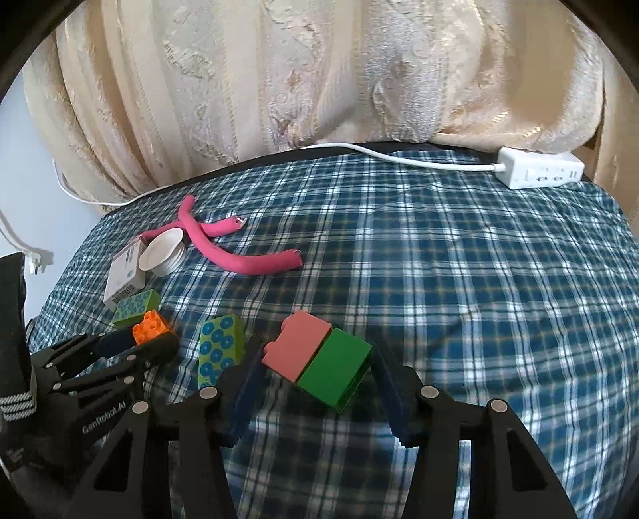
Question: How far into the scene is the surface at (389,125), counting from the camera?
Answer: 0.27 m.

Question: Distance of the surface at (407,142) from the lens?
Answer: 0.30 m.

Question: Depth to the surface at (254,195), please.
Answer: 0.29 m.

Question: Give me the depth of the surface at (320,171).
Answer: 0.30 m.

